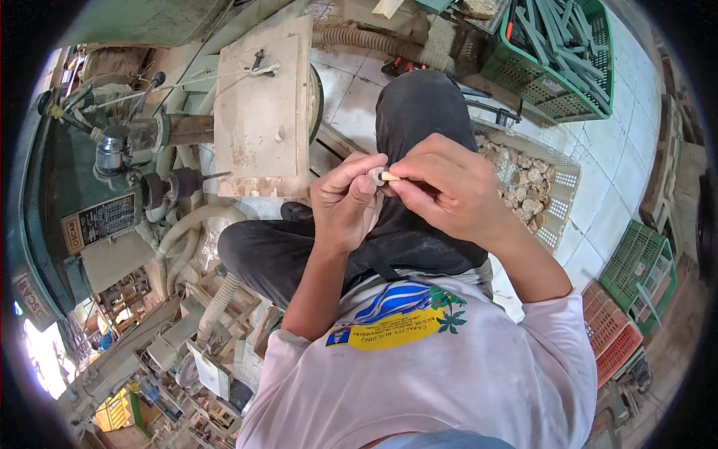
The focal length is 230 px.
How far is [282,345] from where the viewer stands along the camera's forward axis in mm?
319

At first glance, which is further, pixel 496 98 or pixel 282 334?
pixel 496 98

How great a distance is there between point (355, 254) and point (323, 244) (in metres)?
0.156

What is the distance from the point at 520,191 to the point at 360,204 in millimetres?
769

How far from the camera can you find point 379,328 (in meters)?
0.292

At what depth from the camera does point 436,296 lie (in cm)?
29.7

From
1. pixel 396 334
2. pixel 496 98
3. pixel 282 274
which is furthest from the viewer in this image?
pixel 496 98

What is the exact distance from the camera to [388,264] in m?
0.381

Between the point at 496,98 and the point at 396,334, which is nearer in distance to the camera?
the point at 396,334

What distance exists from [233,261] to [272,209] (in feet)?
1.954

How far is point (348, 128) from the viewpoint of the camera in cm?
81.6

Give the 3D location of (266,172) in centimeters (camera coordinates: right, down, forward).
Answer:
(-18.4, -10.6, 40.6)

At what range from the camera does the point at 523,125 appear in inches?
25.81

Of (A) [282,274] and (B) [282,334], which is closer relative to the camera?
(B) [282,334]

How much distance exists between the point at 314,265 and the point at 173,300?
216.0 cm

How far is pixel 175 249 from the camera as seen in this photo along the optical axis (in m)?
1.270

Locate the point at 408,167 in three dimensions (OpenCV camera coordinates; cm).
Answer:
(3.8, -5.1, 18.7)

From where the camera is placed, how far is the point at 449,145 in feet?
0.577

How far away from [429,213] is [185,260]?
1.792 m

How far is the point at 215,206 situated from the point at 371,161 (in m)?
1.221

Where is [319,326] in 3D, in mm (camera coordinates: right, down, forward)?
(-71, 160, 349)

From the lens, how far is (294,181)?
0.398 meters

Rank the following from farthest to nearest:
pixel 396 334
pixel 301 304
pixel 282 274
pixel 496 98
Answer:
pixel 496 98, pixel 282 274, pixel 301 304, pixel 396 334
